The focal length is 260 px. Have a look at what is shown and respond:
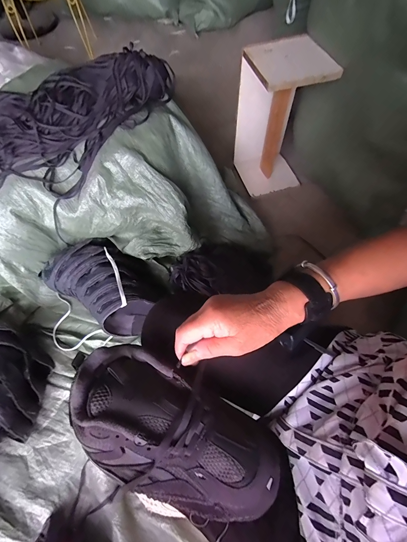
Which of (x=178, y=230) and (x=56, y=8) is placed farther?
(x=56, y=8)

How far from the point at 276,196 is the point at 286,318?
846 millimetres

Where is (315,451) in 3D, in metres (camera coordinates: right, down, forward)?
(0.121, 0.194, 0.275)

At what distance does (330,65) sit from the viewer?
2.409 ft

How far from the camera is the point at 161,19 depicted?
1821 millimetres

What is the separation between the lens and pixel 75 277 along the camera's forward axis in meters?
0.728

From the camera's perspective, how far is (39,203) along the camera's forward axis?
2.189 feet

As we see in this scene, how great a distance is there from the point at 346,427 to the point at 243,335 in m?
0.155

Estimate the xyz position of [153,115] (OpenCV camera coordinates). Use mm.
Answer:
(-132, -413, 680)

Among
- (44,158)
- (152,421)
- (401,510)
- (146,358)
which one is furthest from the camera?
(44,158)

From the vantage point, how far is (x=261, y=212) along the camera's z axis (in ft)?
3.427

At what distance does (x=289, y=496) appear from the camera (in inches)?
10.85

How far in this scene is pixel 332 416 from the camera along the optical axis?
0.290 meters

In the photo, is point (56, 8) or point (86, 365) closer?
point (86, 365)

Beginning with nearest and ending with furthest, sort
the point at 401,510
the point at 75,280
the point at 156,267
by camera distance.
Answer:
1. the point at 401,510
2. the point at 75,280
3. the point at 156,267

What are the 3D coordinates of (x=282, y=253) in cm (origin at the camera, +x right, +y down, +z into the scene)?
(27.2, -5.9, 88.4)

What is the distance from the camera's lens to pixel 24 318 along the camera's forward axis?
0.779 meters

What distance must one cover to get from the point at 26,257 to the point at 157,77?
0.615m

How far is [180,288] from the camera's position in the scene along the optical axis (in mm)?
739

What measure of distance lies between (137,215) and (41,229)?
27.4cm

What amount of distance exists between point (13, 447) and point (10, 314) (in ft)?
1.184

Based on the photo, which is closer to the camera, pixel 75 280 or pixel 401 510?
pixel 401 510

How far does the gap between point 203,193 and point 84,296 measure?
482mm
